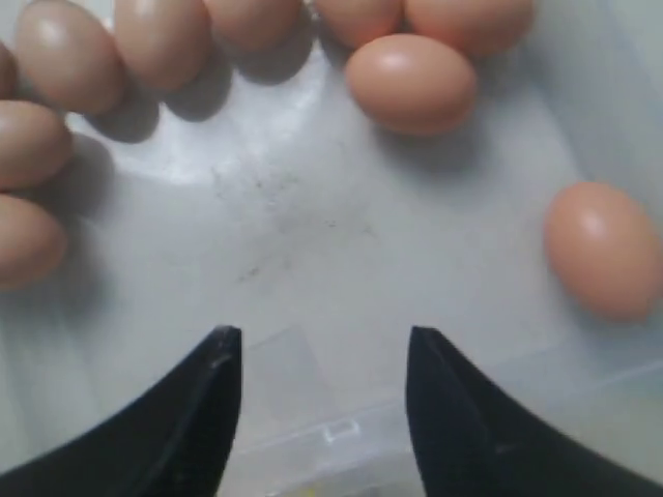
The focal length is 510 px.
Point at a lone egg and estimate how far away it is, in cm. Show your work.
Position in the image: (605, 250)
Opposite edges: (603, 184), (603, 315)
Size in the image = 315 - 184 = 131 px
Actual size ≈ 5.0 cm
Distance = focal length * actual size / size in the image = 510 * 5.0 / 131 = 19.5 cm
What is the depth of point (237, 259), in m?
0.246
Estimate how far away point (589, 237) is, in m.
0.194
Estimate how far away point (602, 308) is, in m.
0.197
